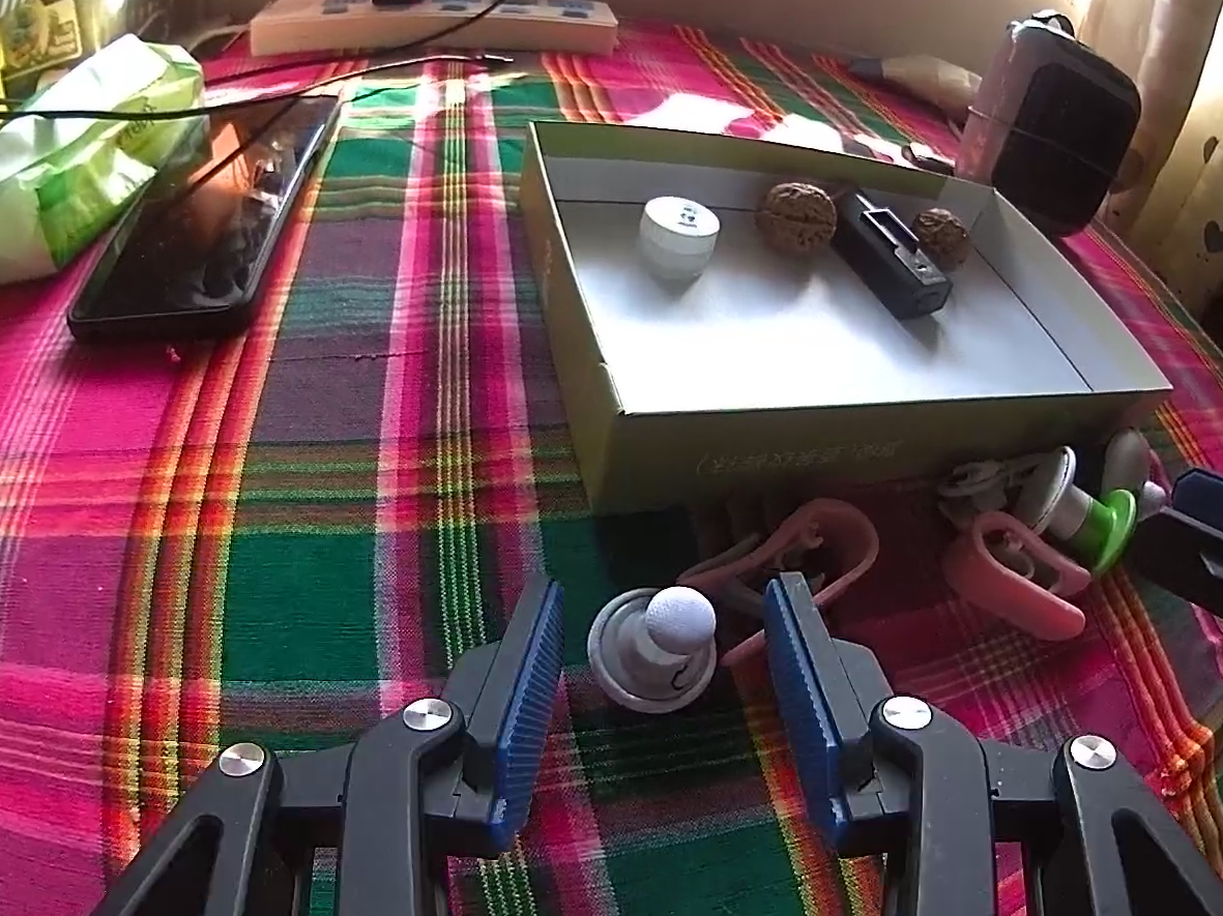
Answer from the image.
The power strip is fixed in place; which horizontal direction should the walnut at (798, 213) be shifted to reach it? left
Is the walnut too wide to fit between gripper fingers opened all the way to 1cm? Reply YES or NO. YES
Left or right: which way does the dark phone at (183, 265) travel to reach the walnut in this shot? right
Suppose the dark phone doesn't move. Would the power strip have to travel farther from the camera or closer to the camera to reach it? closer
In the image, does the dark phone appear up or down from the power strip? down
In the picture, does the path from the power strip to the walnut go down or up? down
